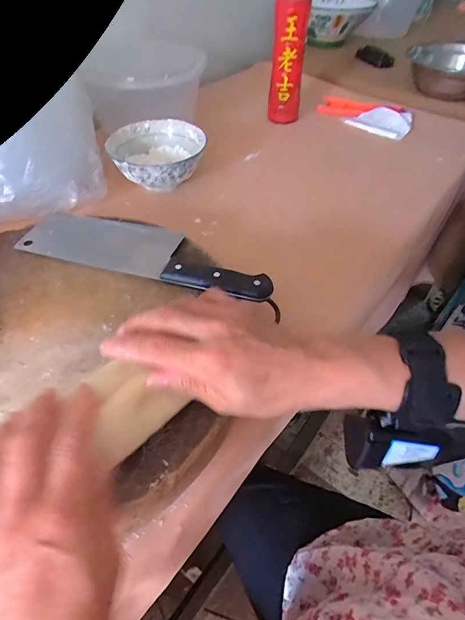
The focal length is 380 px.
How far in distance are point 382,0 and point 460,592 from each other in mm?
1487

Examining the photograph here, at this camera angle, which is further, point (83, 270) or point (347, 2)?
point (347, 2)

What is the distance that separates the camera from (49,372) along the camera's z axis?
0.32 m

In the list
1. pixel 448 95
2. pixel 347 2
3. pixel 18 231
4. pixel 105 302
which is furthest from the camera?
pixel 347 2

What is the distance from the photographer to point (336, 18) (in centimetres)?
91.3

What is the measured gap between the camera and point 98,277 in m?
0.40

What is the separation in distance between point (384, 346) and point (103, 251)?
30.5 cm

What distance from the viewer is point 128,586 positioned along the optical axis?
26.8 centimetres

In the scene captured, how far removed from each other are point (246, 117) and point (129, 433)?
0.69 meters

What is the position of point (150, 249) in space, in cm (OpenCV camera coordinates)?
(-9.1, -6.7, 42.1)

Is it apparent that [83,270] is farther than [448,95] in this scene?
No

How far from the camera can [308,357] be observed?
264 mm

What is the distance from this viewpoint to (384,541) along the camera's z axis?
0.42 m

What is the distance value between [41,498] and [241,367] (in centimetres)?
13.0

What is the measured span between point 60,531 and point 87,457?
4.0 cm

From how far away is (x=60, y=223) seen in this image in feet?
1.49

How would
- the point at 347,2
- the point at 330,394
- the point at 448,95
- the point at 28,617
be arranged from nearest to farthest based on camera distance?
the point at 28,617
the point at 330,394
the point at 448,95
the point at 347,2

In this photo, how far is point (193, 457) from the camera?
0.932 feet

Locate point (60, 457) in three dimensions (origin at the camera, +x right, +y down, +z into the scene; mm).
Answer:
(-93, 79, 207)

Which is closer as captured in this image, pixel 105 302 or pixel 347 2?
pixel 105 302

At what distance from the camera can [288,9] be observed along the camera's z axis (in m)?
0.61

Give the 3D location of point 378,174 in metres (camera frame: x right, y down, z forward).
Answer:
(0.309, -0.287, 0.806)

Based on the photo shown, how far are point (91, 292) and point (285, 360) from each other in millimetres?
225
